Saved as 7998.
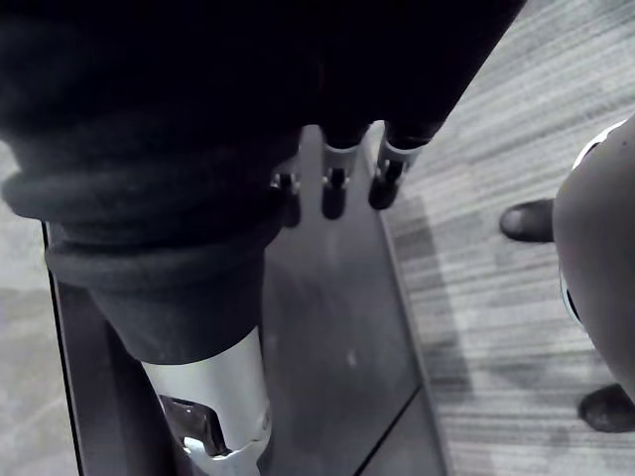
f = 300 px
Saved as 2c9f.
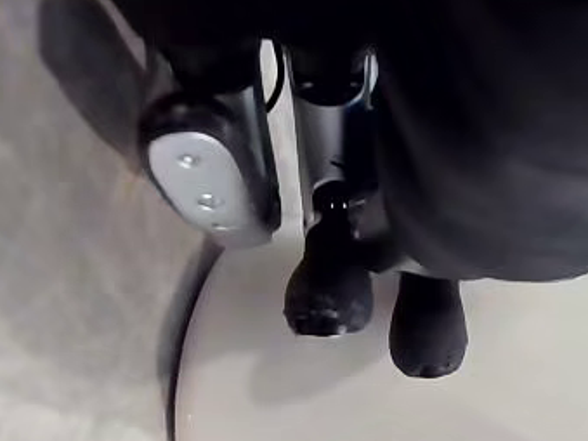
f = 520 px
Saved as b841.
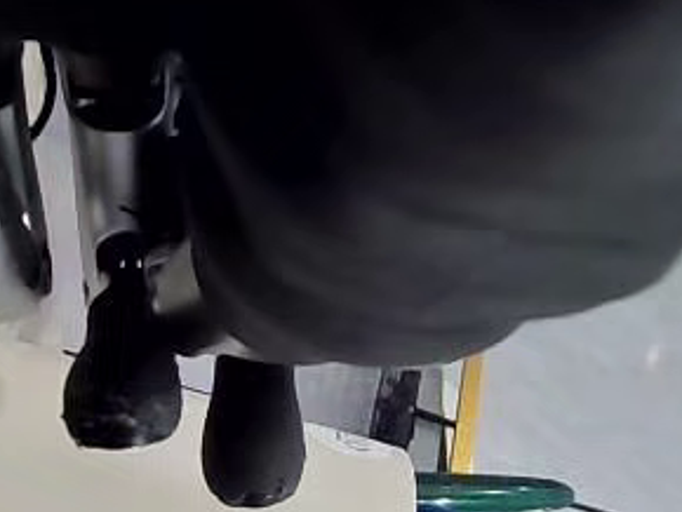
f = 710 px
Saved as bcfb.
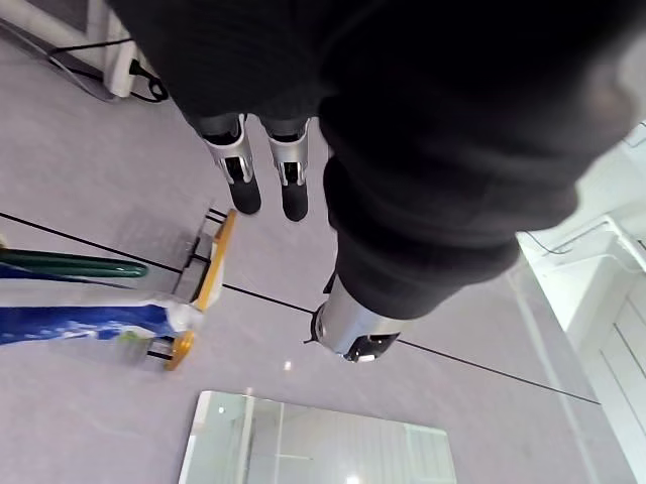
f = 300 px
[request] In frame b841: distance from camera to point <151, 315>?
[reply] 99 millimeters
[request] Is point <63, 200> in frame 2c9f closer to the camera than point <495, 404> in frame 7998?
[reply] Yes
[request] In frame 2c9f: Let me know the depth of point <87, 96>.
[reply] 82 millimeters
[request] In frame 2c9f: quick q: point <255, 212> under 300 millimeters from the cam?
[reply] Yes
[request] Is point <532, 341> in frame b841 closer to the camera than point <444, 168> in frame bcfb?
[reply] No
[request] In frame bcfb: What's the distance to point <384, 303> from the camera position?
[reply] 170 millimeters
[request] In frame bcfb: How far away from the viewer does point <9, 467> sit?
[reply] 327 millimeters
